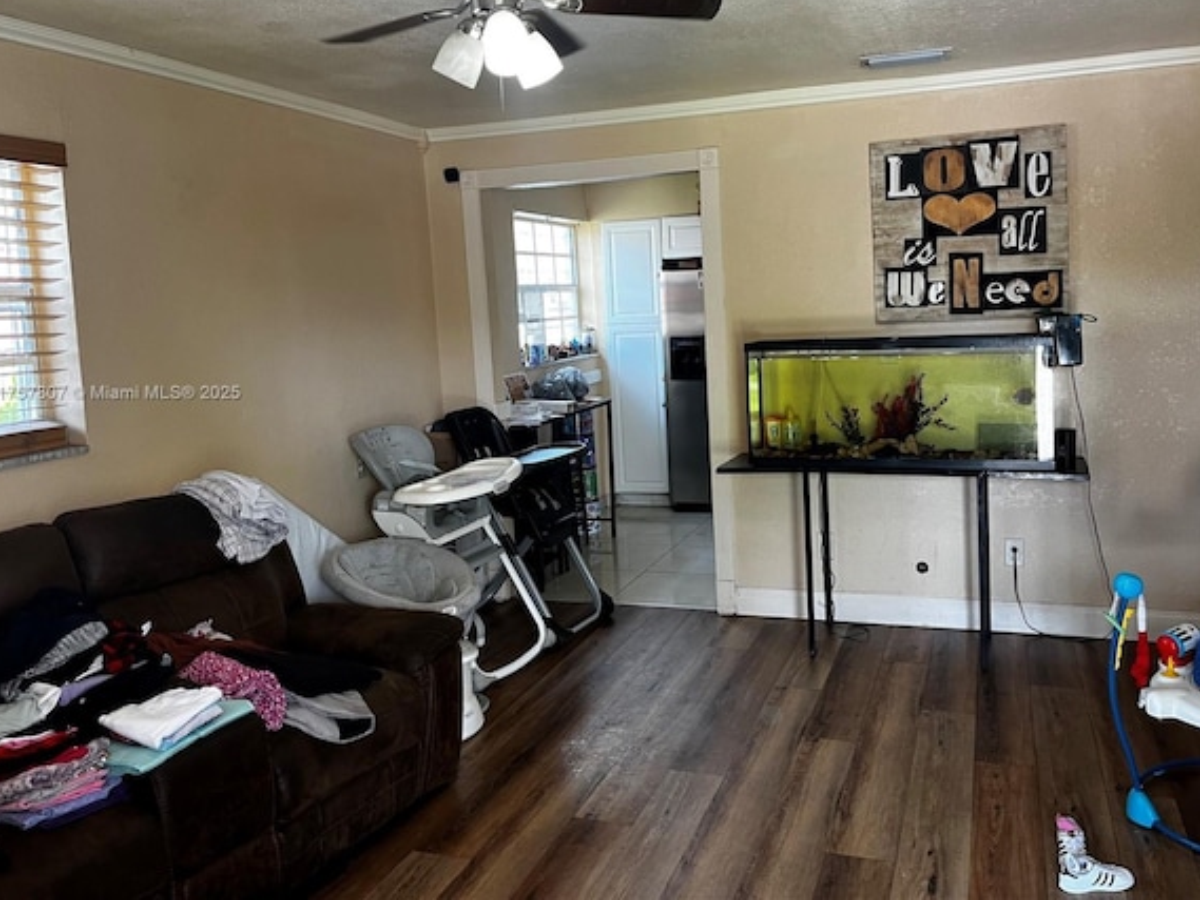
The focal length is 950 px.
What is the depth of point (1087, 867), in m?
2.342
